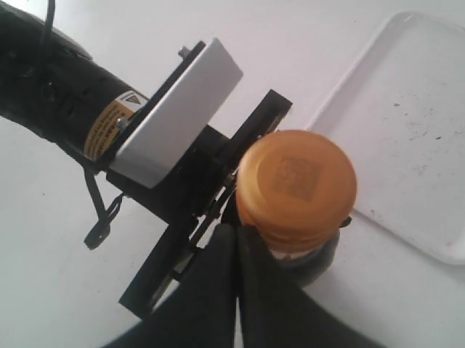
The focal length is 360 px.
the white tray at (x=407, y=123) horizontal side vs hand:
Right.
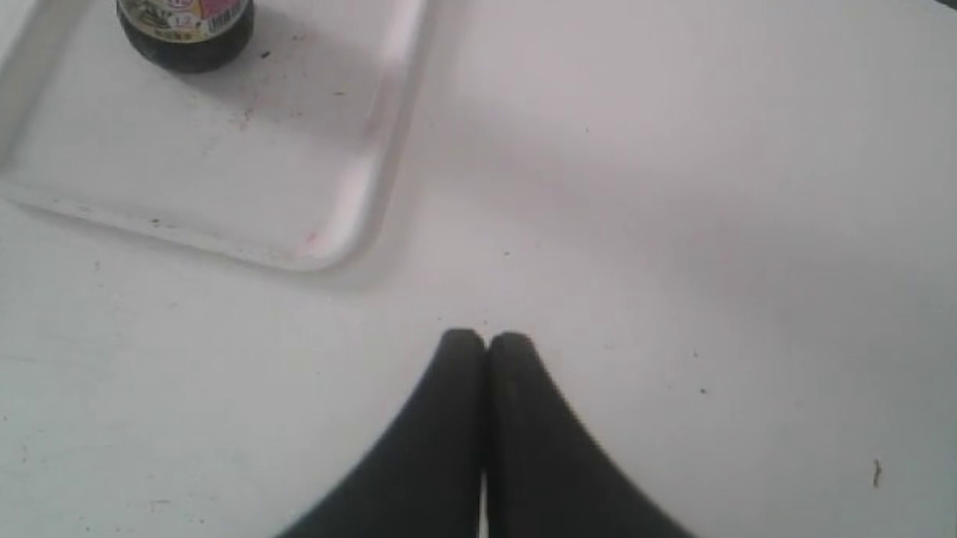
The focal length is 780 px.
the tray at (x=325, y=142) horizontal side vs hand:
Left.
